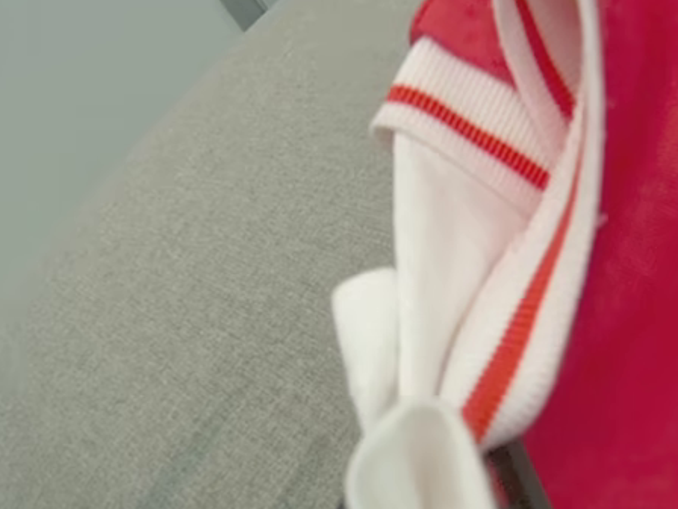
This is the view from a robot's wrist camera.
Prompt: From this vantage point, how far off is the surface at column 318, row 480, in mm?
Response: 211

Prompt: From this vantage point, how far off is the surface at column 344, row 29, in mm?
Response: 435

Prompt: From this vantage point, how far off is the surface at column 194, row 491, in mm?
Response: 239

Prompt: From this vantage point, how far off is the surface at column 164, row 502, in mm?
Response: 245

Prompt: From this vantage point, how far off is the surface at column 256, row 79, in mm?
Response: 454

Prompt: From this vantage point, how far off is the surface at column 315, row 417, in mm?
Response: 228

